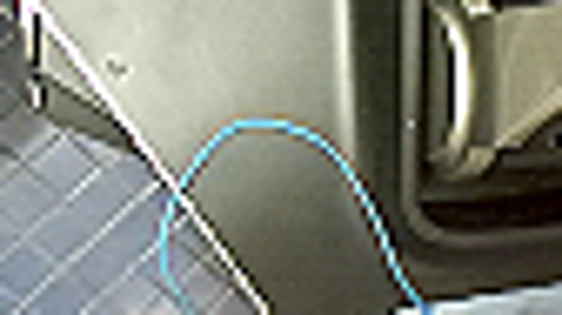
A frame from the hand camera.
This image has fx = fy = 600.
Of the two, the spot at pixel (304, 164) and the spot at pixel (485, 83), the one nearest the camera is the spot at pixel (485, 83).
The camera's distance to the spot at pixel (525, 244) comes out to 42.7 centimeters.
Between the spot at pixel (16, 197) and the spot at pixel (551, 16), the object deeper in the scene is the spot at pixel (16, 197).
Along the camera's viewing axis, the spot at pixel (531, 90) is 27.9 centimeters out.
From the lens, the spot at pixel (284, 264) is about 39.8 centimeters away.
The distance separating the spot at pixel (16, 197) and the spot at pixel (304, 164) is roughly 41.5 centimeters.
